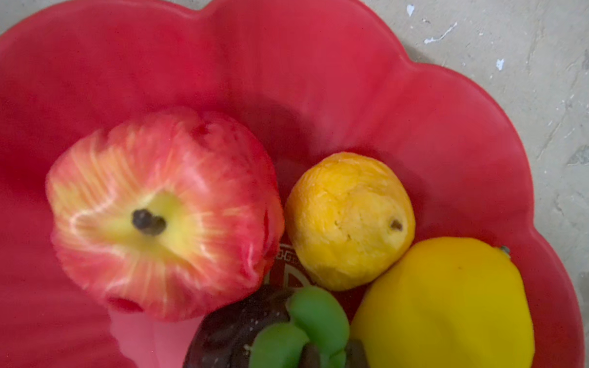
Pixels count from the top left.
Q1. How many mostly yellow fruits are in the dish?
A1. There are two mostly yellow fruits in the dish.

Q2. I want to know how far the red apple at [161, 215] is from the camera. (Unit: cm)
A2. 9.3cm

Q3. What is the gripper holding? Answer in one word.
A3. Nothing

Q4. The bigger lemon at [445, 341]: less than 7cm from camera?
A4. no

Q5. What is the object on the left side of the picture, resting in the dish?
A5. A red and yellow apple

